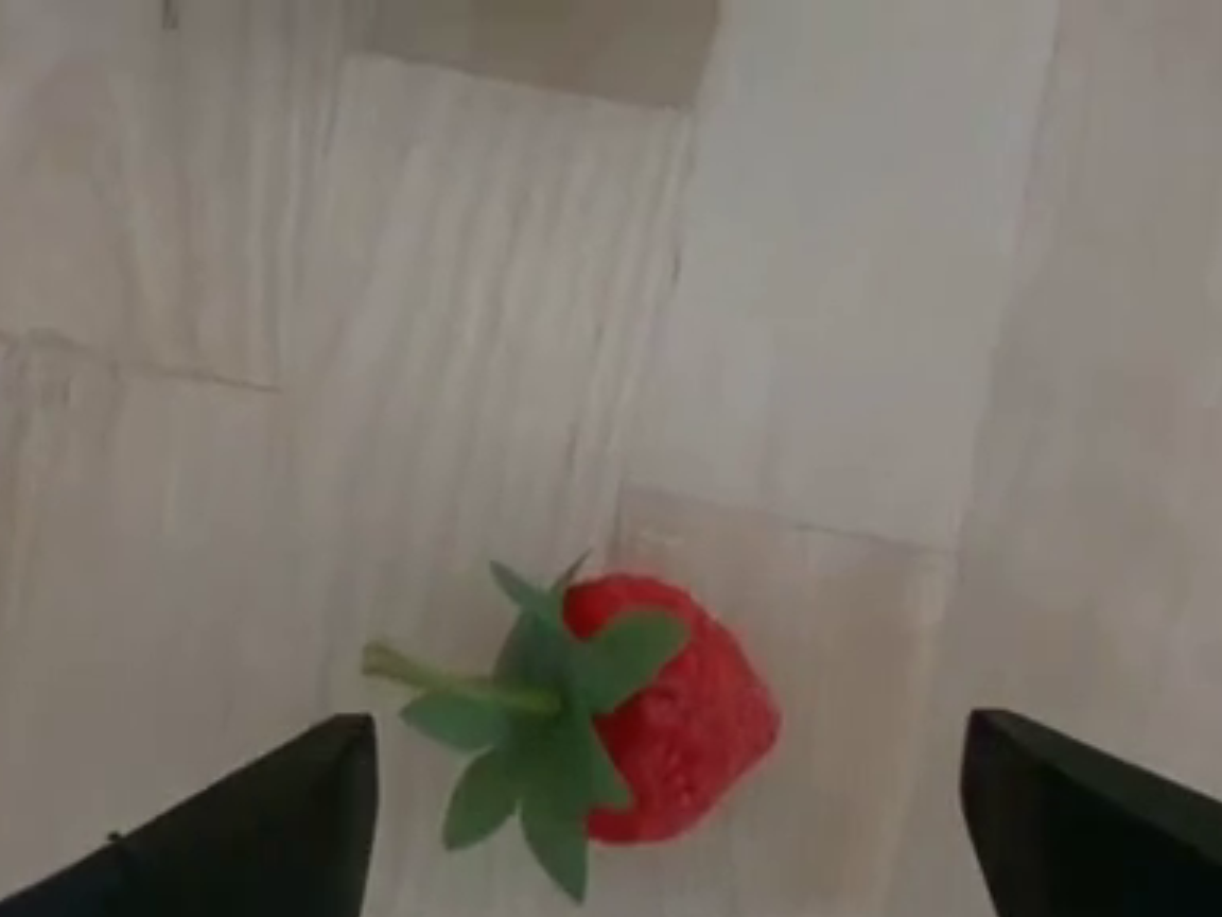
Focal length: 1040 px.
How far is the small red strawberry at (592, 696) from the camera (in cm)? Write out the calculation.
Real span ≈ 3.6 cm
Edge pixels: (459, 782), (714, 619)
Span in the image = sqrt((714 - 459)^2 + (782 - 619)^2) = 303 px
Depth = focal length * real span / span in the image = 1040 * 3.6 / 303 = 12.4 cm
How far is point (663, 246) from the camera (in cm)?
13.9
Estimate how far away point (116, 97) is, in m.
0.13
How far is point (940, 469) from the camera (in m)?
0.14
